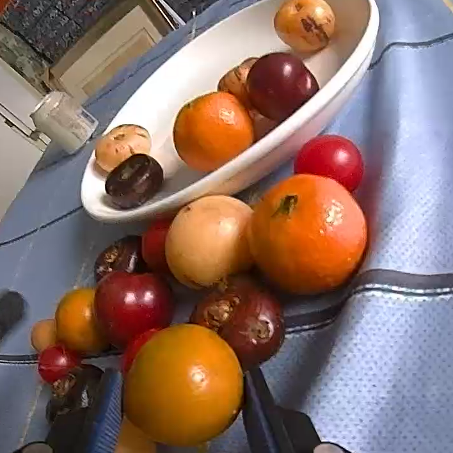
Do you know how wide the orange at pixel (306, 232) is? Give it in centimetres. Return JSON.

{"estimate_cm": 4.2}

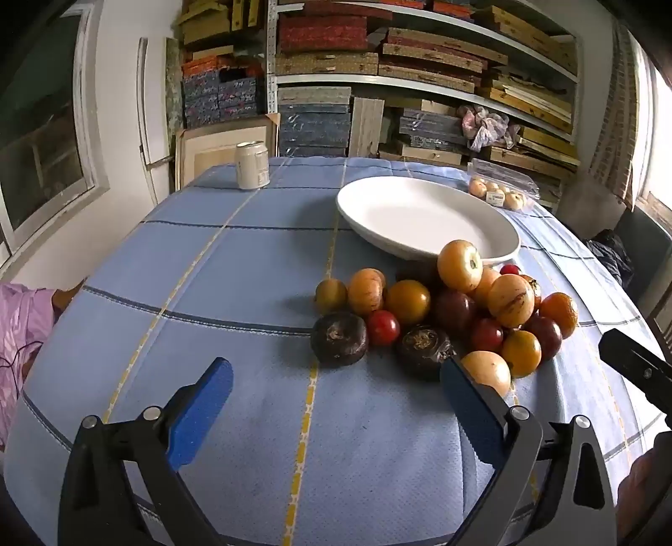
Do you know how wide the dark purple-brown round fruit at pixel (339, 340) is? Give it in centimetres. Return JSON.

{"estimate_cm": 4.1}

